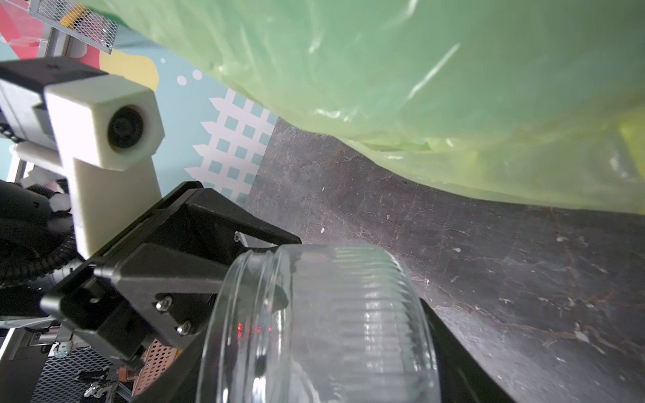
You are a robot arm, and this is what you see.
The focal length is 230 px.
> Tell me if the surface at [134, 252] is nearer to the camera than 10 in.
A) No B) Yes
B
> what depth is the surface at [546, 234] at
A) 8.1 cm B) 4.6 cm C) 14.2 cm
C
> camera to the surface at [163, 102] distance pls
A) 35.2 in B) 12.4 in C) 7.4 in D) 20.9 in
D
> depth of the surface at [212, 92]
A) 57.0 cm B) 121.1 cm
A
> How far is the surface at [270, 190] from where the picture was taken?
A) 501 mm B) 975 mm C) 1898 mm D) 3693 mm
A
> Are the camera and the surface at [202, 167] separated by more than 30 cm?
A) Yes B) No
A
